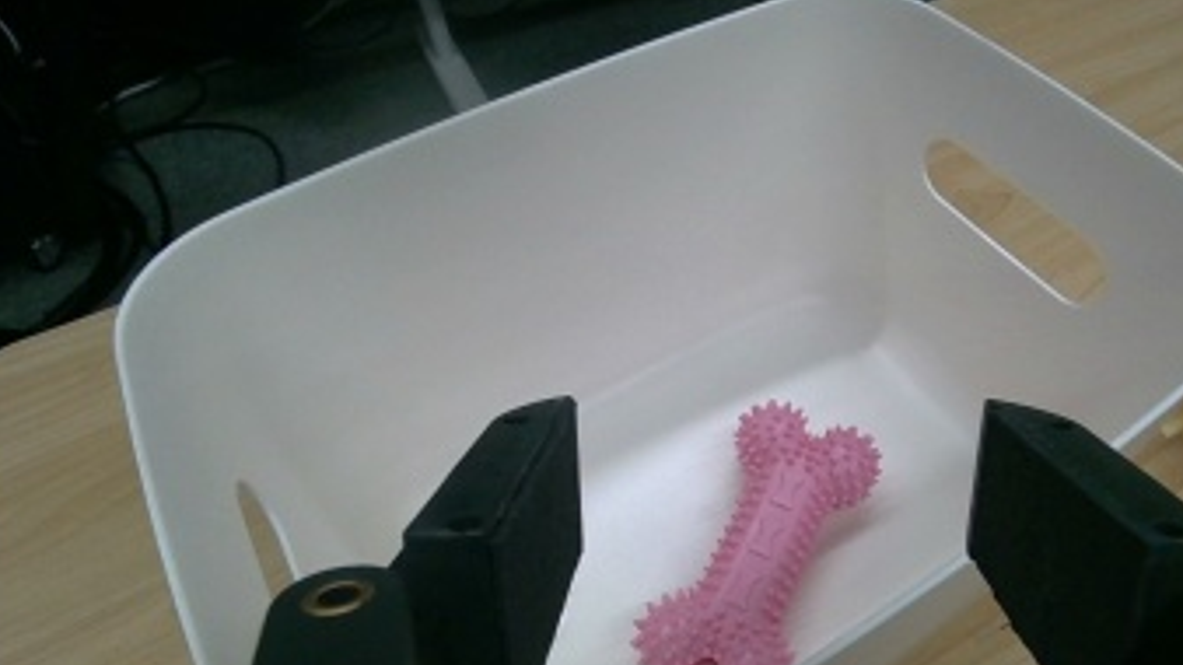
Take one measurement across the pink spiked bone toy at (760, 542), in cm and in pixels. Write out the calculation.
Actual size: about 9.2 cm
Edges: (706, 660), (810, 434)
Apparent size = sqrt((810 - 706)^2 + (660 - 434)^2) = 249 px
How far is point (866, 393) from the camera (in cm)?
33.9
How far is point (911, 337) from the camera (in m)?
0.338
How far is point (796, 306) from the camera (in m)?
0.353
